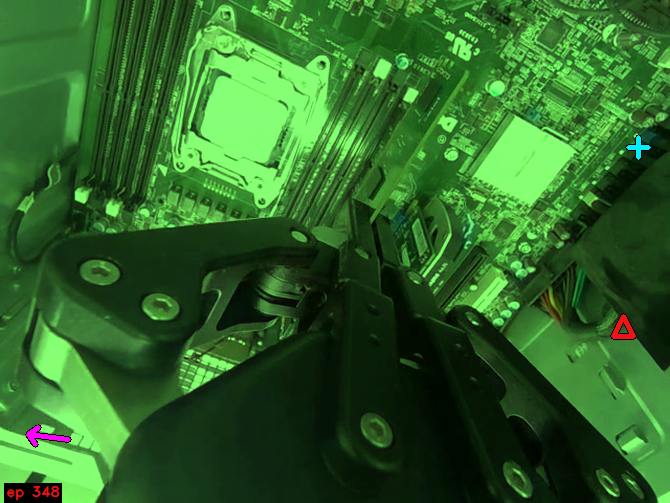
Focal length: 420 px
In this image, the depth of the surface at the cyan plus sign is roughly 24cm.
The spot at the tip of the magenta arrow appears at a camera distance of 21cm.
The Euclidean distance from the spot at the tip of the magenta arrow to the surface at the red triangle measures 32cm.
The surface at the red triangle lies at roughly 23cm from the camera.
